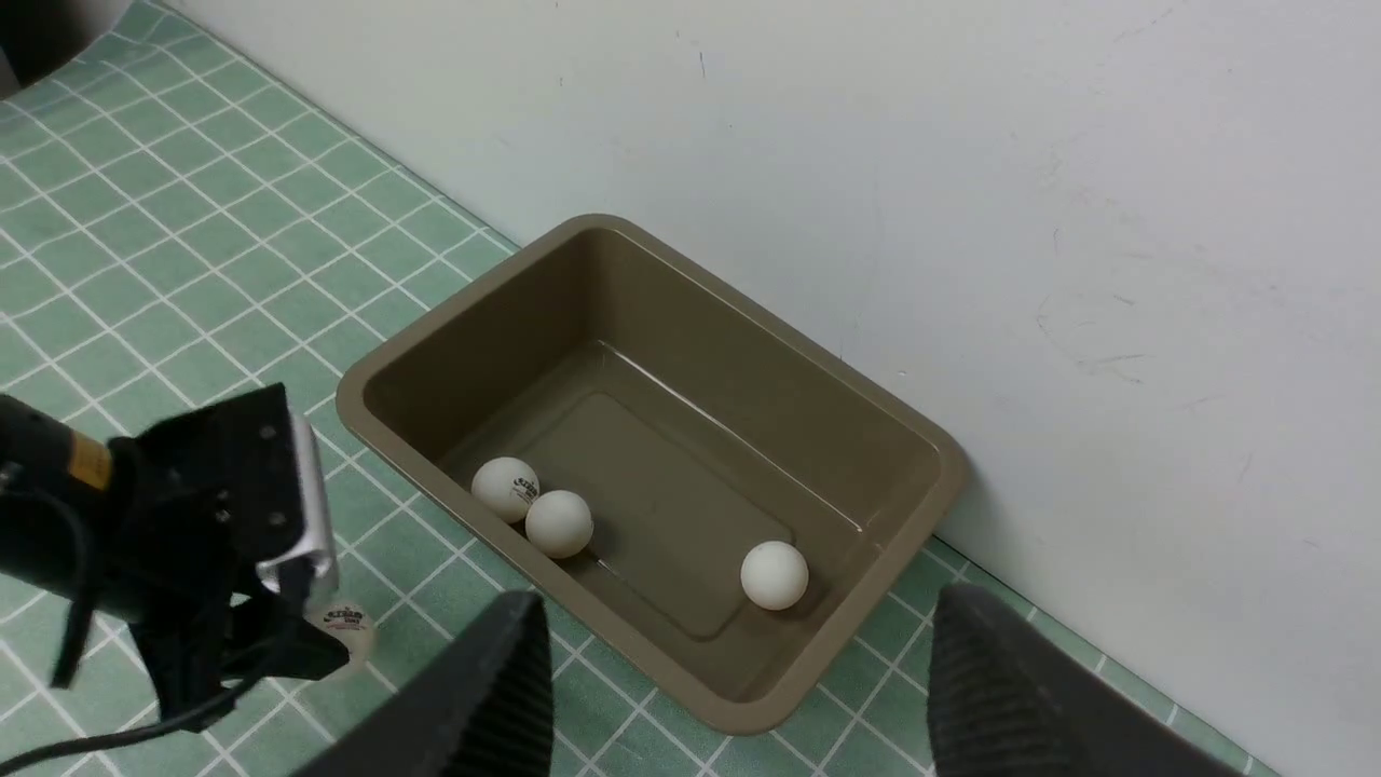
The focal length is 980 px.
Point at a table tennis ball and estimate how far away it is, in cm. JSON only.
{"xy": [774, 575], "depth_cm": 56.5}
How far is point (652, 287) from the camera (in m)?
0.640
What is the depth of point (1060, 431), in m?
0.523
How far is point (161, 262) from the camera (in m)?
0.690
